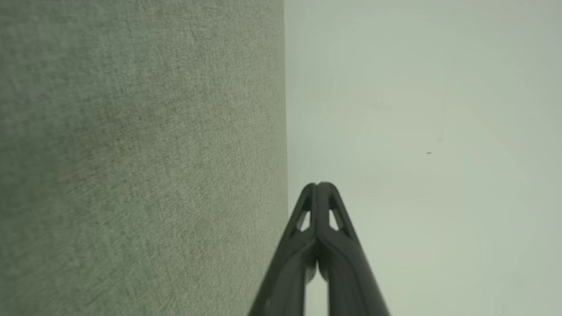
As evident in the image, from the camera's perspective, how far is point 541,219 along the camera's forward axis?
1.134 feet

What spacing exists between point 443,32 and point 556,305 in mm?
410

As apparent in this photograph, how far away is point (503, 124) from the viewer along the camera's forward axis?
0.334 m

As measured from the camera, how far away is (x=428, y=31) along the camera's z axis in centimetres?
34.3

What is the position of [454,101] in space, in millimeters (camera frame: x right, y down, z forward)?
(212, -69, 349)

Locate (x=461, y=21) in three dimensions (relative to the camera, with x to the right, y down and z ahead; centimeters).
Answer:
(20.7, -15.8, 32.4)

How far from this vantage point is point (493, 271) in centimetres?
38.3

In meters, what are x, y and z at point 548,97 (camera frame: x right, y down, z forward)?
(0.306, -0.071, 0.309)

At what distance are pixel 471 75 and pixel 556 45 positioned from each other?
0.093 metres

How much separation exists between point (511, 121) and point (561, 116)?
5.4cm

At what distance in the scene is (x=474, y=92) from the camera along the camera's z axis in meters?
0.335

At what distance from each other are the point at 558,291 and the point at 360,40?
44.0 centimetres

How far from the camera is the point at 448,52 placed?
338 millimetres

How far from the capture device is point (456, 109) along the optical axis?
13.76 inches

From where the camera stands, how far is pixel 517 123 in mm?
326

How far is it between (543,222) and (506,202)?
57mm

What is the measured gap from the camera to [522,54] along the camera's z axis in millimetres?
310

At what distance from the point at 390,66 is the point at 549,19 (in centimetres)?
17.8
